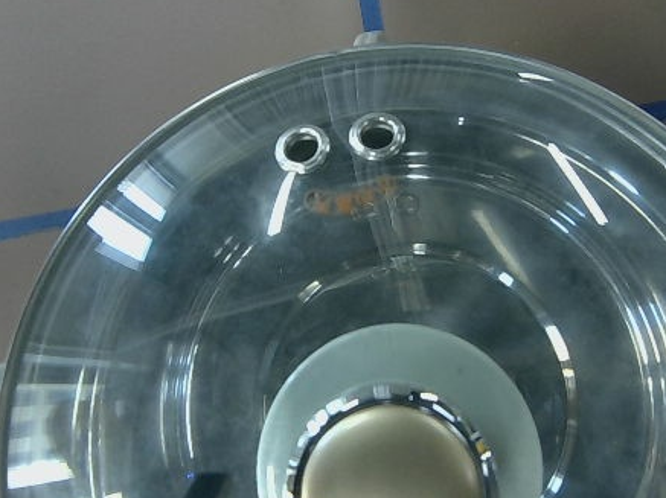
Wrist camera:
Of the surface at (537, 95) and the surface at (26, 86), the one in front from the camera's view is the surface at (537, 95).
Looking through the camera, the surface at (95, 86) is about 0.373m away.
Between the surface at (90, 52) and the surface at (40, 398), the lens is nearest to the surface at (40, 398).
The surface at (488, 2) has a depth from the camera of 0.344m.
